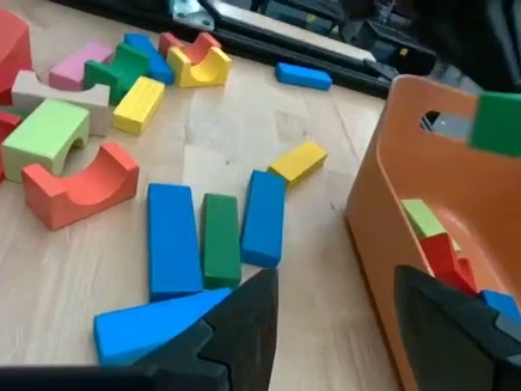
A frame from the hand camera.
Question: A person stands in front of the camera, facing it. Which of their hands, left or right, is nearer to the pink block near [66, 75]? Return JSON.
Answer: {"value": "right"}

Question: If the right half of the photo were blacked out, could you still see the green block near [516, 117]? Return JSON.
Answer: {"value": "no"}

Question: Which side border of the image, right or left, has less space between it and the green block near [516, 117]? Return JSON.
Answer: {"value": "right"}

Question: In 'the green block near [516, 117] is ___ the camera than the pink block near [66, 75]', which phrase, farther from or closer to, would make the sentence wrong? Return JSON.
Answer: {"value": "farther from"}

